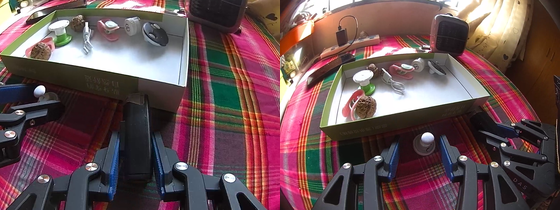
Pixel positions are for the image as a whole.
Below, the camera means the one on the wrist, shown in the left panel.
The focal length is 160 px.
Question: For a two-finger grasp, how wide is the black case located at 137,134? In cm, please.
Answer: 2.1 centimeters.

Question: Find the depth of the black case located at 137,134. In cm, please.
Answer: 10.3 centimeters.

